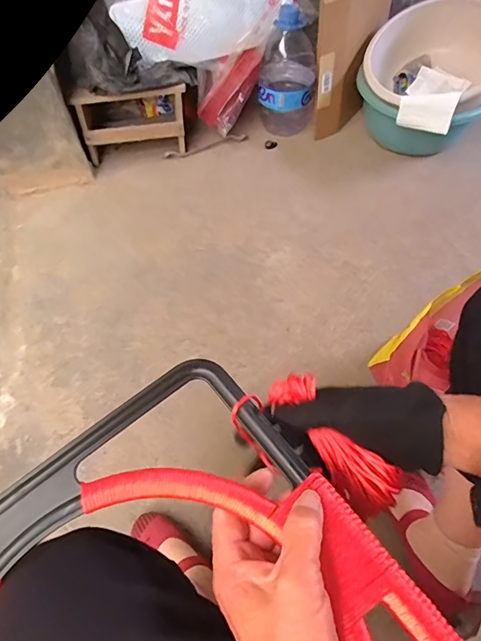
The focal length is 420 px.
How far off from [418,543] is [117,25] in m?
1.237

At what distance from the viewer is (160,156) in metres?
1.243

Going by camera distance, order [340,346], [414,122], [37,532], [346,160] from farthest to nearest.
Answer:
1. [346,160]
2. [414,122]
3. [340,346]
4. [37,532]

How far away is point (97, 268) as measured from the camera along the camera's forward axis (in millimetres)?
1049

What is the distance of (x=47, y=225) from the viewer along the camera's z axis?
1117mm

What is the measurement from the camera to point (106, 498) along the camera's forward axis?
0.285m

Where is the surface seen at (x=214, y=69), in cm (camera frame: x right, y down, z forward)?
(-7.2, -69.8, 117.3)

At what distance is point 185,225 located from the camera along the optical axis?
44.46 inches

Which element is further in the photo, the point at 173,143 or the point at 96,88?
the point at 173,143

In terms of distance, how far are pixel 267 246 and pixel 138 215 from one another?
0.364m

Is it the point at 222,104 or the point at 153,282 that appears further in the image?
the point at 222,104

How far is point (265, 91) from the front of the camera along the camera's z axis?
3.792 ft

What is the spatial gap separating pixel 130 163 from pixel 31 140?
27.7cm

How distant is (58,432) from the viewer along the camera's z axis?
83.4 cm

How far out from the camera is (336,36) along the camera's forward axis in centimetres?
102.3

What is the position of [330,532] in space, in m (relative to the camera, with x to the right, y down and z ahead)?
(0.059, 0.137, 0.272)

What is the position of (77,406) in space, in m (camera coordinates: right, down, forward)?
(-0.336, 0.176, 0.874)

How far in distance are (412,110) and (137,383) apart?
901 millimetres

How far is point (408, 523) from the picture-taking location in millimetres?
655

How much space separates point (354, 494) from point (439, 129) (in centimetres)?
98.4

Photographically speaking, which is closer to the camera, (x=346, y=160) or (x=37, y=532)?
(x=37, y=532)

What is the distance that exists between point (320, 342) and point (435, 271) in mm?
341

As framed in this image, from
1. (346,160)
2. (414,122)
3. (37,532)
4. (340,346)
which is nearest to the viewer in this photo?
(37,532)
